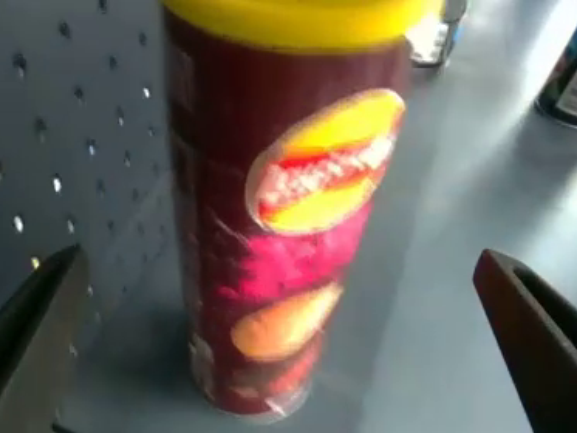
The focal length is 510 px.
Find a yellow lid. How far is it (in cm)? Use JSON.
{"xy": [276, 23], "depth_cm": 9.8}
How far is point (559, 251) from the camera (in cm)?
34.2
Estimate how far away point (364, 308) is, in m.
0.309
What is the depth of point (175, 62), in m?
0.117
